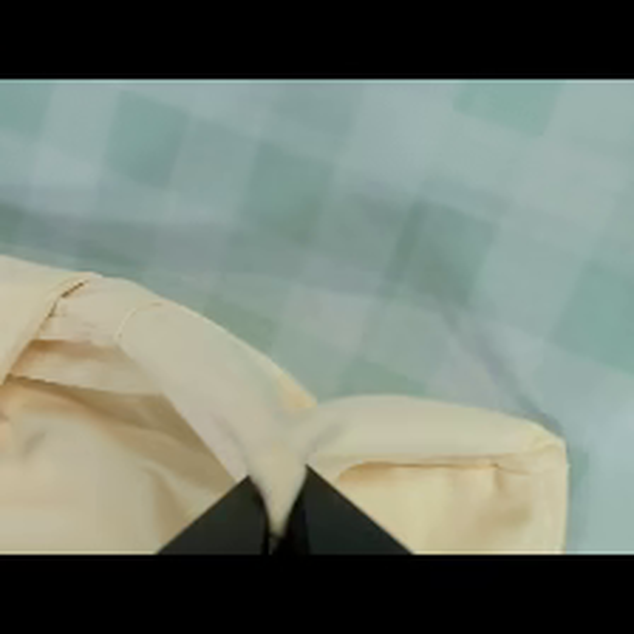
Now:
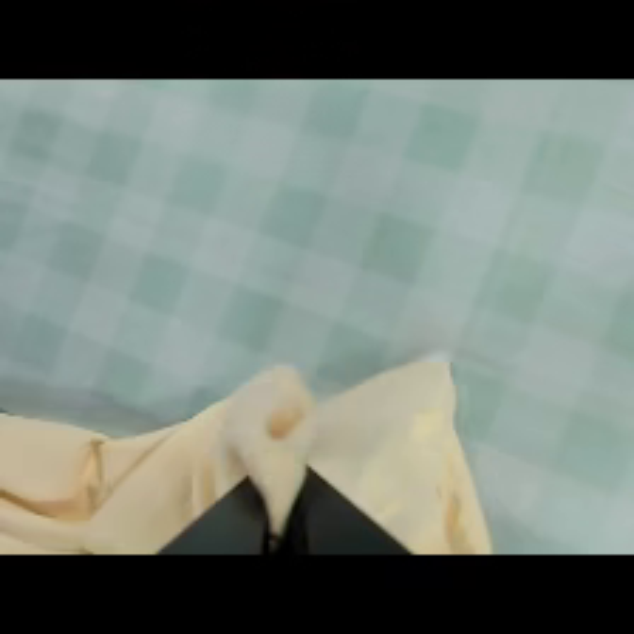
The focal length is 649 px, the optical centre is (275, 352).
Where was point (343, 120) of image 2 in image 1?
out of view
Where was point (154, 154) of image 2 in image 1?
out of view
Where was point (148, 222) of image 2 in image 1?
out of view
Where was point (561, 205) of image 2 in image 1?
out of view
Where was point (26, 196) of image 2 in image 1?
out of view
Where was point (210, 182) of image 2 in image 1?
out of view
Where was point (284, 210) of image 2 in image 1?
out of view
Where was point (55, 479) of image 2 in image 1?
out of view
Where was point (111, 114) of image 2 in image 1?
out of view
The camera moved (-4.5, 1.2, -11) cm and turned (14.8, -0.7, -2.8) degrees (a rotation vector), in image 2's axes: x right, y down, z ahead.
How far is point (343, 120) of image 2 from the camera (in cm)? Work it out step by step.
Match in image 1: out of view, so can't triangulate
Depth ≈ 44.2 cm
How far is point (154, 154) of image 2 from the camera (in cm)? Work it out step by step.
Match in image 1: out of view, so can't triangulate
Depth ≈ 48.8 cm
